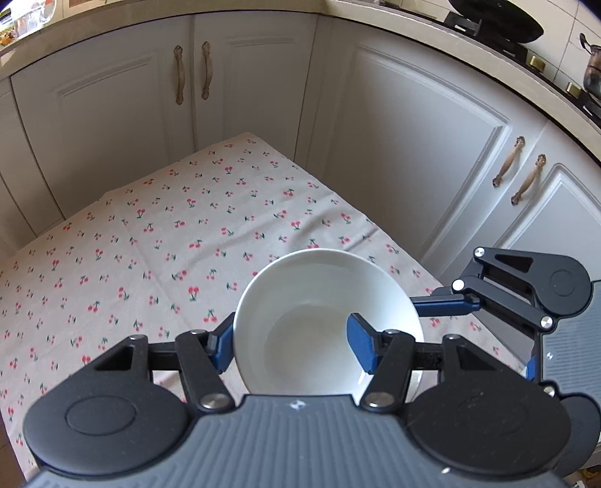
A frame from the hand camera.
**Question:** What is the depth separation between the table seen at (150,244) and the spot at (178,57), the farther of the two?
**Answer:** 12.4 cm

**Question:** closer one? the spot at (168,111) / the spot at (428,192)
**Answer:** the spot at (168,111)

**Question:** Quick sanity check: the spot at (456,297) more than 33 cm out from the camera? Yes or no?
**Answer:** no

